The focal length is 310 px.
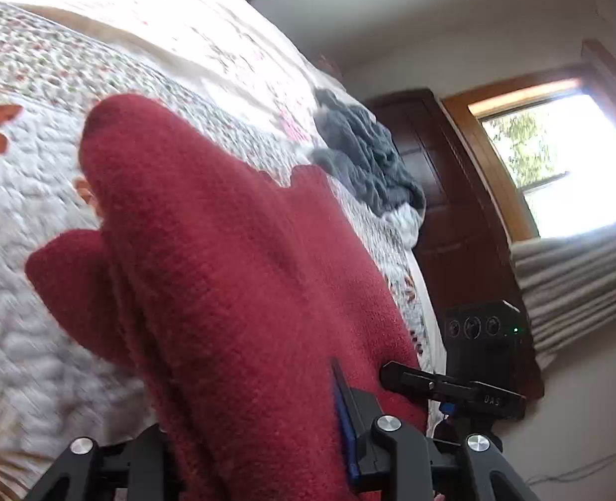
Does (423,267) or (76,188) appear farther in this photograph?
(423,267)

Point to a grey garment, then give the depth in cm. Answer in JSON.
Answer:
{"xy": [368, 164], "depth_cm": 106.1}

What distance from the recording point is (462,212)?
134.5cm

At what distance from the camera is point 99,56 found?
26.5 centimetres

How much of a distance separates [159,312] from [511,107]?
2233mm

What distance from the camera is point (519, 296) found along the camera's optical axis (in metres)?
1.15

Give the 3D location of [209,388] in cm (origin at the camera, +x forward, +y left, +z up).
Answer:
(5.6, 2.0, -2.8)

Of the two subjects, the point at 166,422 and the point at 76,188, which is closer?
the point at 166,422

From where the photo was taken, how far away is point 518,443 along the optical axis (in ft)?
3.58

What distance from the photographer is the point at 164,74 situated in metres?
0.38

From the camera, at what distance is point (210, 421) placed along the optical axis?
0.06 metres

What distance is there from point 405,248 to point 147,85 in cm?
104.2

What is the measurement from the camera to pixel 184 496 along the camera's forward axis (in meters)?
0.05

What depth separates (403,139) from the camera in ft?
5.08

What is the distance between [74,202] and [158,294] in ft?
0.70

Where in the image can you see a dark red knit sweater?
(229, 268)

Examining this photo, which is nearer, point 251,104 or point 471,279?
point 251,104

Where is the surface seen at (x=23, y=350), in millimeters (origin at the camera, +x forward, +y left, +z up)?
(117, 172, -55)

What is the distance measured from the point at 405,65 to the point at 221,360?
2273 millimetres

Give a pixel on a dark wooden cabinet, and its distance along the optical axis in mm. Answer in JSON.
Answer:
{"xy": [453, 208], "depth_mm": 1358}
